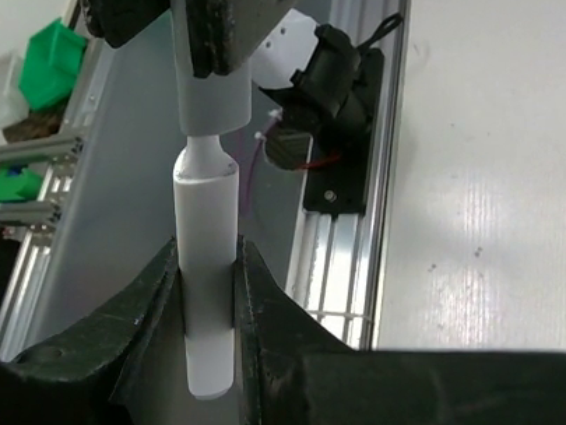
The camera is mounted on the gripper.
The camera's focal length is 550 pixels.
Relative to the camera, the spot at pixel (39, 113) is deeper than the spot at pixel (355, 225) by 23.0in.
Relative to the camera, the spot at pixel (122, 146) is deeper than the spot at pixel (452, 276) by 11.8in.
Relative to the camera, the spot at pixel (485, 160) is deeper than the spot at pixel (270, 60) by 2.8in.
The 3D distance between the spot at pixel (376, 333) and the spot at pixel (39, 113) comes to 37.1in.
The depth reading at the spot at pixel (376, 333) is 20.6in.
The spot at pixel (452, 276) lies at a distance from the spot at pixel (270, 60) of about 9.9in.
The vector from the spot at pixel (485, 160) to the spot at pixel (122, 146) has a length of 20.4in.
